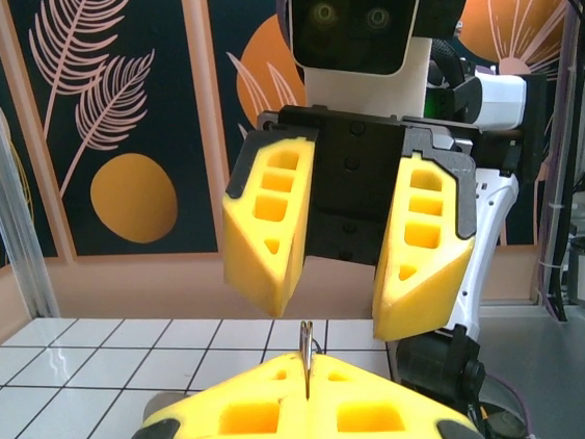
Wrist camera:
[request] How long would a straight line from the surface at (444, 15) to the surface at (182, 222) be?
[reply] 72.6 centimetres
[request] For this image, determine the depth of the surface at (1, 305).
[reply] 81.4 centimetres
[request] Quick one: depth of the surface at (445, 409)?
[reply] 6.6 centimetres
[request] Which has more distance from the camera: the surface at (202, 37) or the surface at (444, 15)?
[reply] the surface at (202, 37)
